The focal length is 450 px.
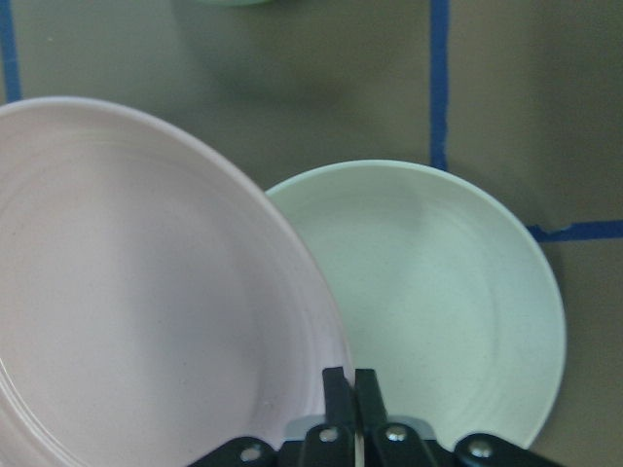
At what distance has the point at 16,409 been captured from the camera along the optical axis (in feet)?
0.666

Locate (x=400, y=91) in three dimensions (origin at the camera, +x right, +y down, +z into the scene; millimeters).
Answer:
(46, -77, 245)

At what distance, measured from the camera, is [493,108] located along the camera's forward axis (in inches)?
9.56

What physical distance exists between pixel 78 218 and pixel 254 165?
0.338ft

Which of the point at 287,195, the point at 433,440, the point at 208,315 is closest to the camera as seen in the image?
the point at 433,440

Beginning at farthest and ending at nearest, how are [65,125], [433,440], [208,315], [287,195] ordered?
[287,195], [208,315], [65,125], [433,440]

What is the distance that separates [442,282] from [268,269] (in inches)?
4.82

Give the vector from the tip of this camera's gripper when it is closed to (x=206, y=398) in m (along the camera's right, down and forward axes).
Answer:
(-0.057, 0.010, 0.027)

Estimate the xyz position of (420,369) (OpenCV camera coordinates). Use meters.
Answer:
(0.059, 0.078, 0.256)

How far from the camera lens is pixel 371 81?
245 mm

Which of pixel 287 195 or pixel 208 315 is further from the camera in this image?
pixel 287 195

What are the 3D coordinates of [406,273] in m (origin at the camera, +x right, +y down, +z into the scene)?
(0.050, 0.023, 0.251)

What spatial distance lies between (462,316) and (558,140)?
0.357ft

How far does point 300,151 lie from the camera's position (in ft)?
0.829

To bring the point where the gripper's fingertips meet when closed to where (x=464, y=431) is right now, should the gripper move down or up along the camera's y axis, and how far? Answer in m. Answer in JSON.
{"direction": "down", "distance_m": 0.056}

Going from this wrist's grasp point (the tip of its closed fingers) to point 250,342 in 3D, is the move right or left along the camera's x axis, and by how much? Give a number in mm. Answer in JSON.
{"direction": "left", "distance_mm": 38}

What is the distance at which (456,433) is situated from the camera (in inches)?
10.19

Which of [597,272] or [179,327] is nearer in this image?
[179,327]

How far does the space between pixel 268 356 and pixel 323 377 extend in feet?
0.109

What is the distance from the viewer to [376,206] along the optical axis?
242mm

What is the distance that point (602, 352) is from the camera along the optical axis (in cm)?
25.4

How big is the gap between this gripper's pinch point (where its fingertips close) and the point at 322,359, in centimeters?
1.6

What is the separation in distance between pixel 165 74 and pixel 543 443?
11.99 inches

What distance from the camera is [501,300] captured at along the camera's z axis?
248 mm

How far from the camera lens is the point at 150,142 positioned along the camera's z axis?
0.523ft

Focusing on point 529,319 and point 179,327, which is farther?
point 529,319

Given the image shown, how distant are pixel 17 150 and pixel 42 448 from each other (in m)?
0.136
